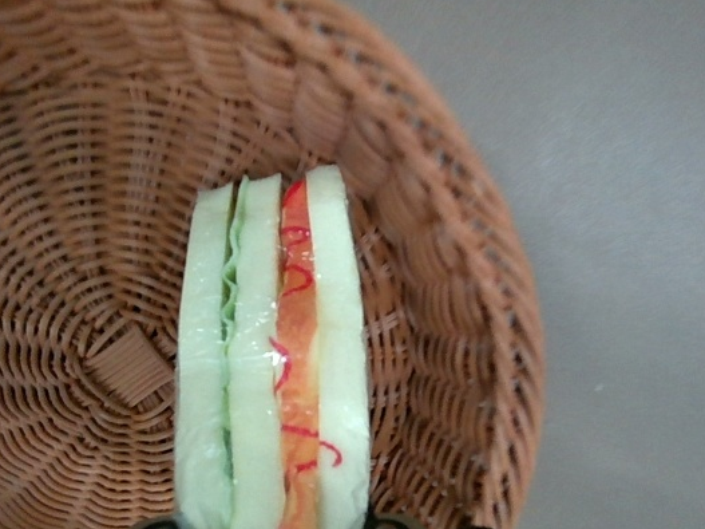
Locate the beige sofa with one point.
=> This image doesn't seem to have a beige sofa in it.
Does this frame include the reddish-brown wicker basket? Yes or no?
=> yes
Can you see a sandwich? Yes or no?
=> yes
Need to know if the point at (589, 130) is further from the camera than the point at (309, 42). Yes or no?
=> yes
The point at (82, 472) is how far from the camera, in millimetres?
=> The photo places the point at (82, 472) at a depth of 211 millimetres.
